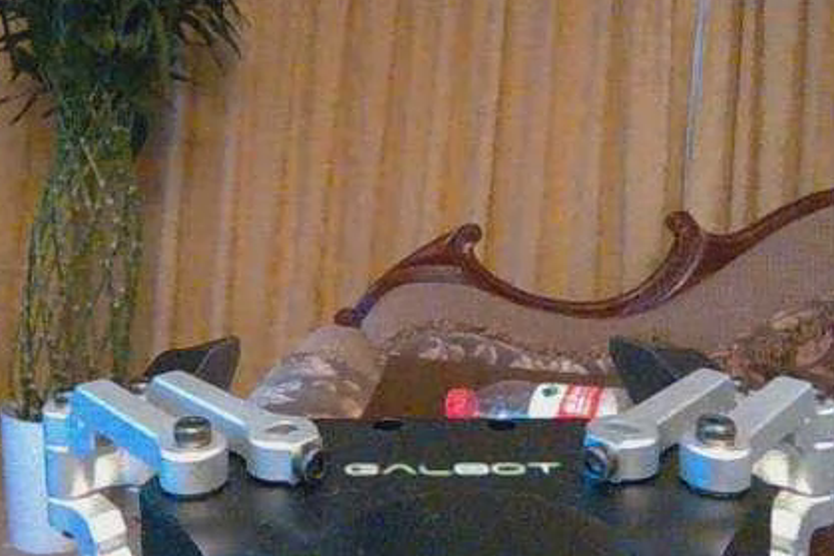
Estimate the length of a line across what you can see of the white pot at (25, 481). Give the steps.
Actual span ≈ 38.2 cm
Endpoints: (5, 404), (44, 553)
Apparent span = √((44 - 5)² + (553 - 404)²) = 154 px
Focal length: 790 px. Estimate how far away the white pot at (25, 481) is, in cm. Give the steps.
Depth = focal length · actual span / apparent span = 790 · 38.2 / 154 = 196.0 cm
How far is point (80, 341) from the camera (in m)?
2.21
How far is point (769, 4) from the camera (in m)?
2.57
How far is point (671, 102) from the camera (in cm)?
256.7
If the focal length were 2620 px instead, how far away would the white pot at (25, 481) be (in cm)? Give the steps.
Depth = focal length · actual span / apparent span = 2620 · 38.2 / 154 = 649.9 cm
